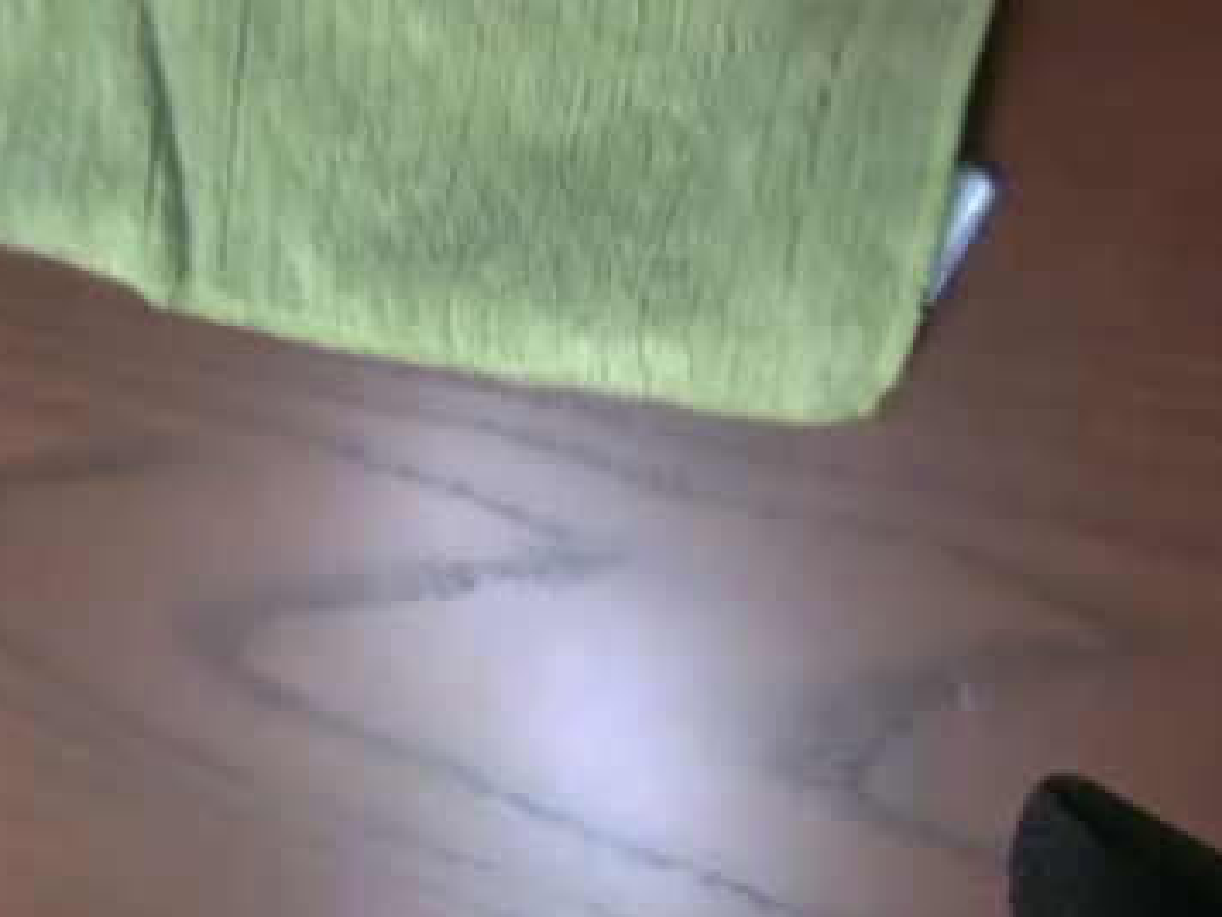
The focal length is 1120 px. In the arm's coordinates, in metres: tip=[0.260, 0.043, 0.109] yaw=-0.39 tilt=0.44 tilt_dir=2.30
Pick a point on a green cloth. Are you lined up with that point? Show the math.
Green cloth: pixel (468, 101)
Spot straight below the gripper: (724, 490)
Offset right in the picture ≈ -0.052 m
Offset up in the picture ≈ 0.068 m
Picture right, in the arm's axes = (cos(yaw), sin(yaw)) = (cos(-0.39), sin(-0.39)) = (0.925, -0.380)
Picture up, in the arm's axes = (-sin(yaw), cos(yaw)) = (0.380, 0.925)
Move = offset right × picture right + offset up × picture up = -0.052 × (0.925, -0.380) + 0.068 × (0.380, 0.925) = (-0.022, 0.083) m
Target = tip + move = (0.260, 0.043) + (-0.022, 0.083) = (0.238, 0.126) m
Length of the move = √((-0.022)² + 0.083²) = 0.086 m
Lined up (within 0.02 m)? 0.086 ≥ 0.02, so no
